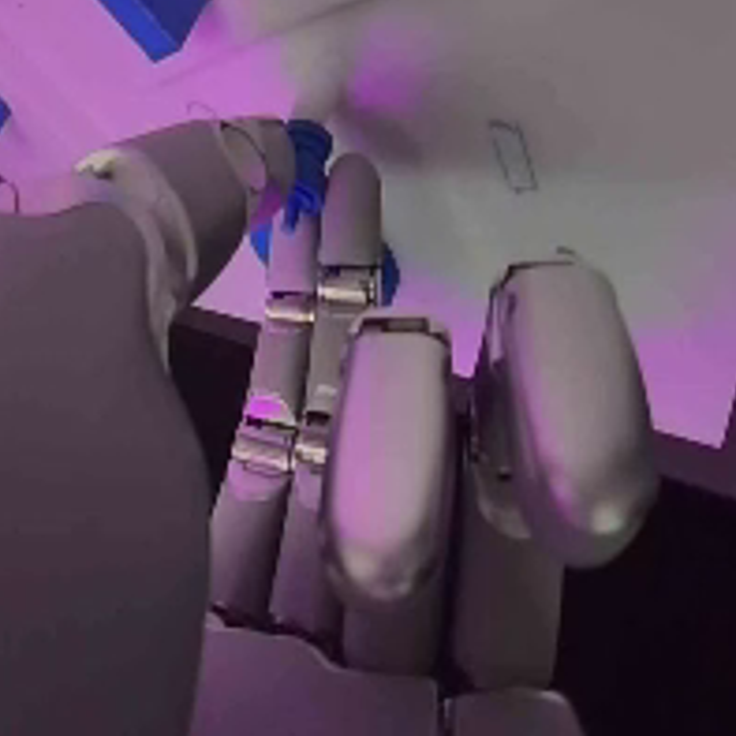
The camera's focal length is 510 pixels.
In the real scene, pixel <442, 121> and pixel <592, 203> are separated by 42 millimetres, point to point.
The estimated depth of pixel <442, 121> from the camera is 128 millimetres.
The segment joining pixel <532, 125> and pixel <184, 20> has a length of 82 millimetres.
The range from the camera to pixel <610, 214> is 129 millimetres.
